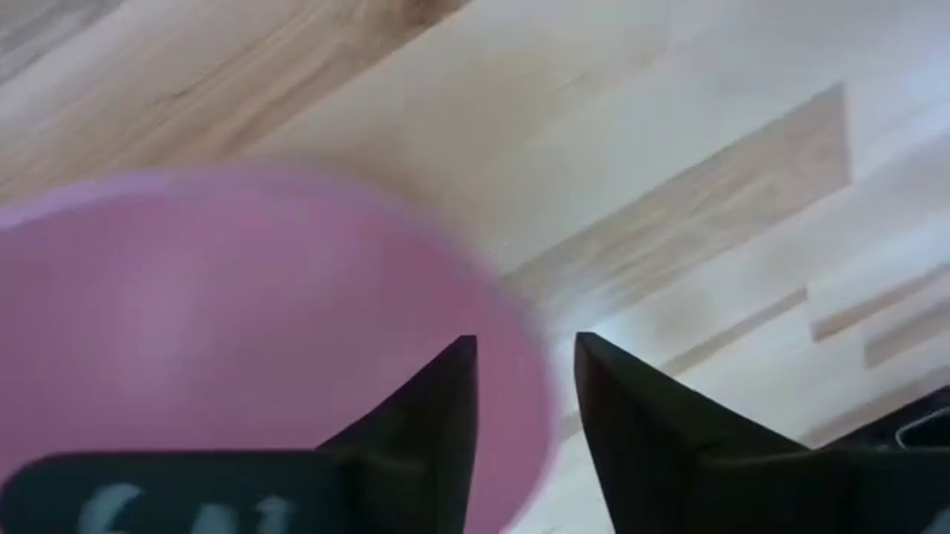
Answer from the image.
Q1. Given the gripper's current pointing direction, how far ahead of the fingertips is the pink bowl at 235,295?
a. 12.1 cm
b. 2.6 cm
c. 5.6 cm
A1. c

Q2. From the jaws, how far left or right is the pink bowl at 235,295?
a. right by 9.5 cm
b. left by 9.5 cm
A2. b

